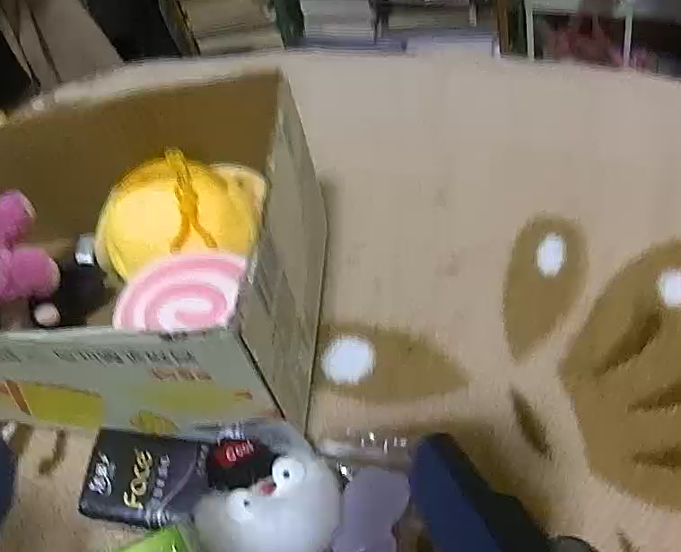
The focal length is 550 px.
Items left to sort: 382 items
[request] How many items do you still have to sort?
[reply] I still have 382 items to sort.
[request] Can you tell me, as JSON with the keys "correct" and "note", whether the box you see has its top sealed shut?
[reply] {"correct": false, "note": "The box is open at the top, with things visible inside it."}
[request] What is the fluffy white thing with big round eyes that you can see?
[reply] It looks like a small plush toy bird.
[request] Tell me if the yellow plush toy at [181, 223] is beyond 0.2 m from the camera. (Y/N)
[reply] Y.
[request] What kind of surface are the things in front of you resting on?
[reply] A beige blanket with brown patterns
